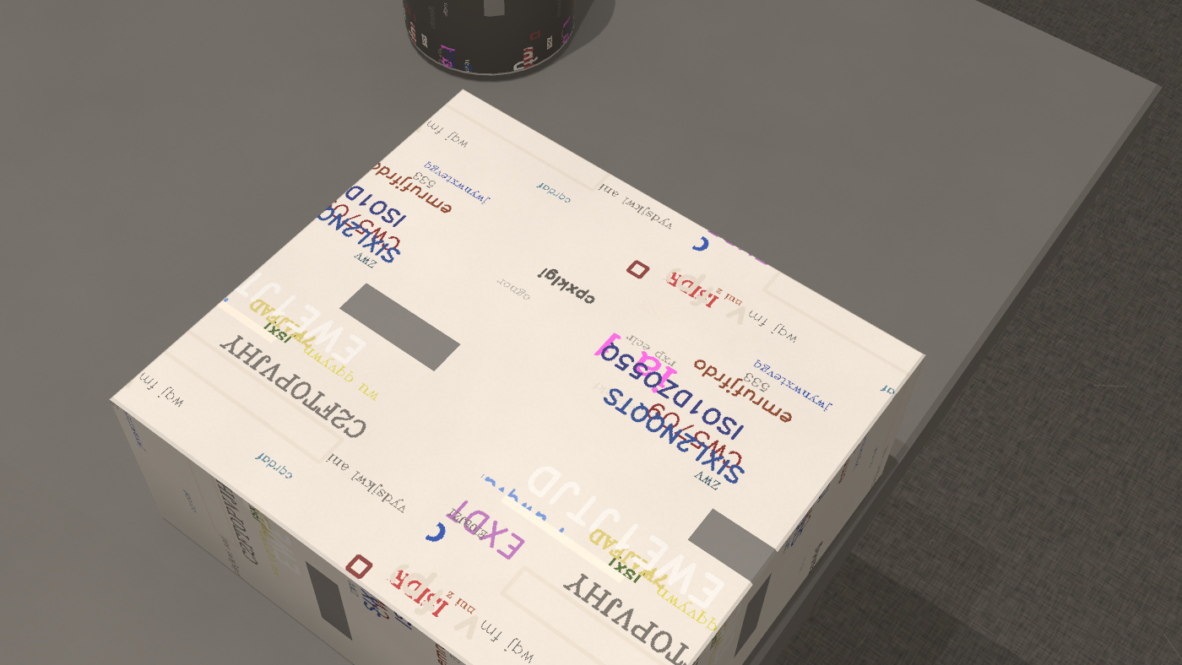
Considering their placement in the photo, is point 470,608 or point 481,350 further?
point 481,350

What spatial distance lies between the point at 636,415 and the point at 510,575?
5.7 centimetres

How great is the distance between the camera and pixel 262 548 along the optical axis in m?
0.392

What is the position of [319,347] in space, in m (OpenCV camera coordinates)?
(-0.074, 0.004, 0.397)

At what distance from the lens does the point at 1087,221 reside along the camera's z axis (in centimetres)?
154.0

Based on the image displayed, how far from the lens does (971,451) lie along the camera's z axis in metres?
1.372

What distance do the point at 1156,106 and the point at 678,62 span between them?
1.247 m

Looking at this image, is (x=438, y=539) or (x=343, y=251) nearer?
(x=438, y=539)

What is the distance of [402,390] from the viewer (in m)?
0.390

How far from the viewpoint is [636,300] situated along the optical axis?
40.9 centimetres

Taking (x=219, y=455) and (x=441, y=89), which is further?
(x=441, y=89)

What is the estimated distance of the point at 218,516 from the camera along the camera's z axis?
398 mm

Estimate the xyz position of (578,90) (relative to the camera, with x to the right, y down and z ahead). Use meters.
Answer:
(-0.005, -0.091, 0.549)

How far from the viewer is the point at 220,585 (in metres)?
0.428

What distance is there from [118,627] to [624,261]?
0.588 feet

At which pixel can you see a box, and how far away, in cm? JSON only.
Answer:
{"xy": [517, 417], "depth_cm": 38.6}

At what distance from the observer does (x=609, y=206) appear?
1.407ft

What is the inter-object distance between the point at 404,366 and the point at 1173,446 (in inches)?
45.65
